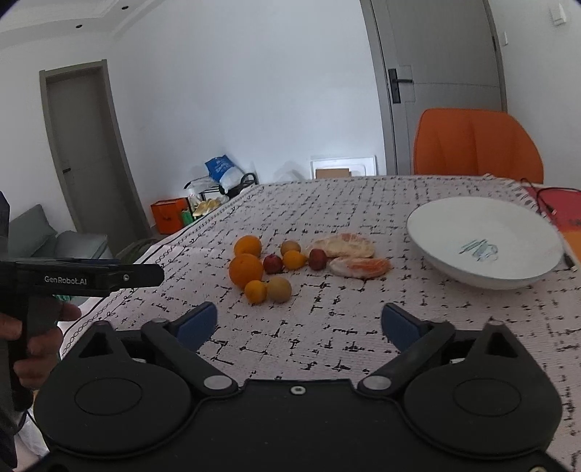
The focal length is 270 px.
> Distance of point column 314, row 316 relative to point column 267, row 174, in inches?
76.6 in.
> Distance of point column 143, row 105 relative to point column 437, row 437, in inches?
113.9 in.
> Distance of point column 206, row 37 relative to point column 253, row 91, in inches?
26.1 in.
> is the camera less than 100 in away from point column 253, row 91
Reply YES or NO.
YES.
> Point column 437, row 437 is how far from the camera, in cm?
3.5 cm.
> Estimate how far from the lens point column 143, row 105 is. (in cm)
208.9 cm.
